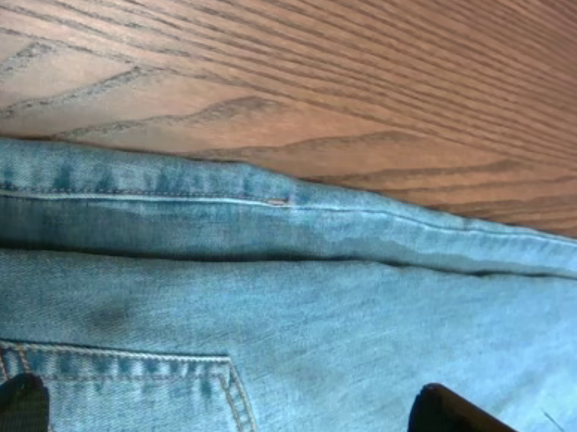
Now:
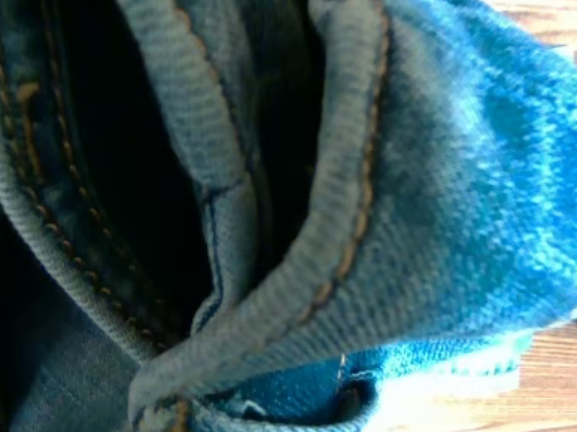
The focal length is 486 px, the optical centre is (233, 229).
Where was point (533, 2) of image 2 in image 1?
[524, 154]
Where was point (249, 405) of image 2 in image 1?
moved
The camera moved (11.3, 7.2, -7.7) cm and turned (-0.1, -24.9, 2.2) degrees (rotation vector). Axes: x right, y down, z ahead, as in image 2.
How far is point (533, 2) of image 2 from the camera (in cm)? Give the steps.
Match in image 1: (524, 154)
Lens distortion: small
Without the rotation = (524, 154) rotated by (0.1, 24.9, -2.2) degrees = (943, 91)
Parallax in x = 943 − 533 = 410 px
Pixels from centre = 943 − 233 = 710 px
Depth = (focal length × move right − pixels from centre × move ahead) / parallax = (486 × 11.3 − 710 × (-7.7)) / 410 = (5491.8 − (-5467)) / 410 = 10958.8 / 410 = 26.7 cm
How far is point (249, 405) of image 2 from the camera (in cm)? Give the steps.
Match in image 1: it moved, so can't triangulate
Depth ≈ 6.5 cm
